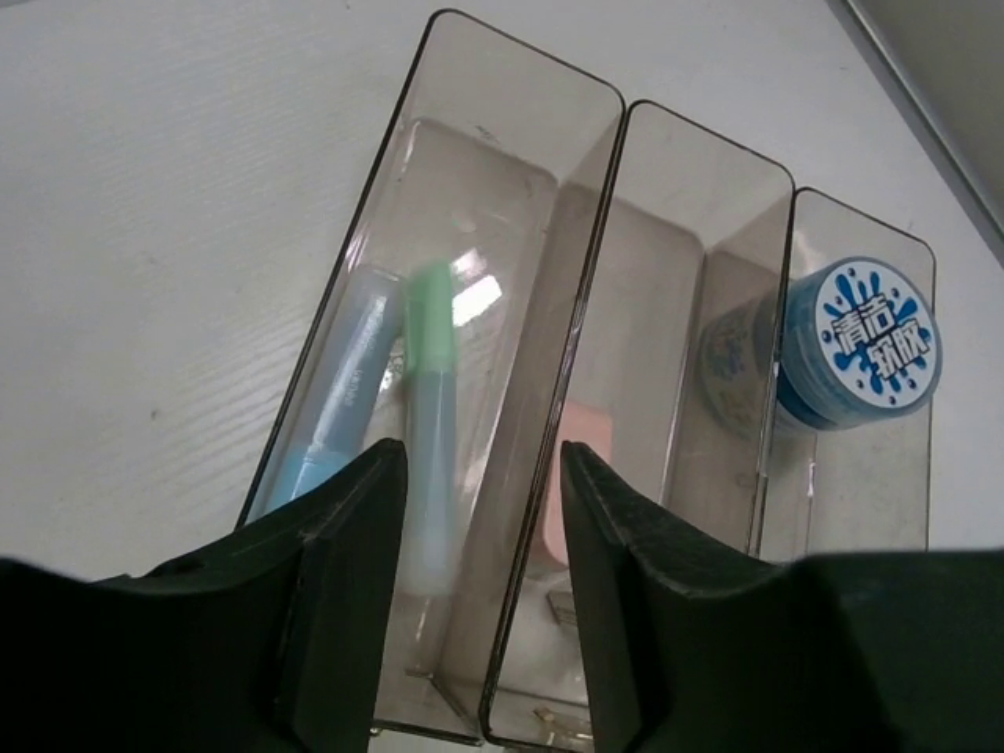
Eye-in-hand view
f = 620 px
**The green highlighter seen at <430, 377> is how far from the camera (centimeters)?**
Estimated at 23.1 cm.

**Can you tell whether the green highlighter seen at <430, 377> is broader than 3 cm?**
no

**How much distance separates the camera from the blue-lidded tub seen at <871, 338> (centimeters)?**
Depth: 23.0 cm.

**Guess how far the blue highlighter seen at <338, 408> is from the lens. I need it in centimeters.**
Maybe 22.1 cm.

